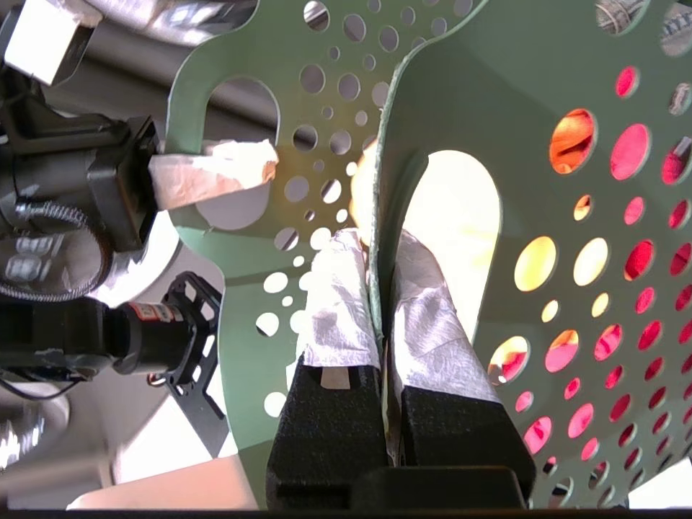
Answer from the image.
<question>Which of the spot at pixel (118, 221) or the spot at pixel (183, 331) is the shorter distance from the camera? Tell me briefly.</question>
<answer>The spot at pixel (118, 221) is the nearer one.</answer>
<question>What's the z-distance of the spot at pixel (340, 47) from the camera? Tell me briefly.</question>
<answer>I'd estimate 28.3 centimetres.</answer>
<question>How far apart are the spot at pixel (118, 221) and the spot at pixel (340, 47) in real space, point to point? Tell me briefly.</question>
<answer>I get 16.8 centimetres.</answer>
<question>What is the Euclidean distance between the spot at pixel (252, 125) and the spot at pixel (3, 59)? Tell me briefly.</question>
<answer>Somewhere around 73.2 centimetres.</answer>
